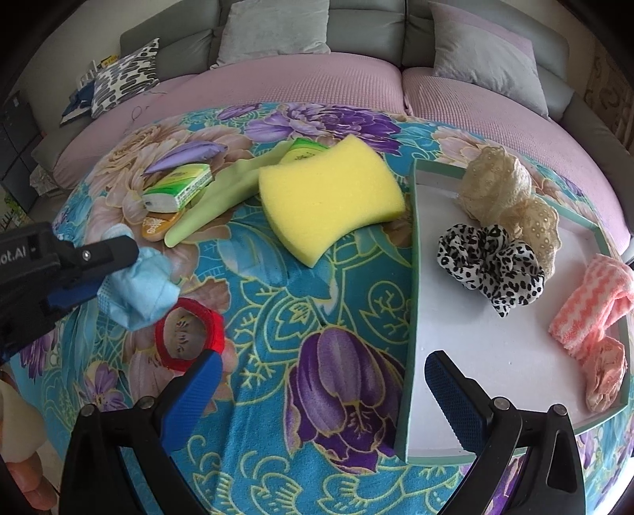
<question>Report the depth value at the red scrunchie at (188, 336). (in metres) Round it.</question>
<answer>It's about 0.16 m away.</answer>
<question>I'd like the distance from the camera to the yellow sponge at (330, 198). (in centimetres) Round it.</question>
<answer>16 cm or so.</answer>
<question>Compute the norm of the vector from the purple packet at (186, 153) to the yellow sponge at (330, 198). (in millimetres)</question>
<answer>Looks like 181 mm.</answer>
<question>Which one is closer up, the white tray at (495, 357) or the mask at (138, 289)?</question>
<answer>The closer one is the mask.</answer>
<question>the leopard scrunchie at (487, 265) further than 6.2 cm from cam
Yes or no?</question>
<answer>yes</answer>
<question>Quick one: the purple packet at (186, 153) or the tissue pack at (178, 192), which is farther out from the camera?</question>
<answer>The farther one is the purple packet.</answer>
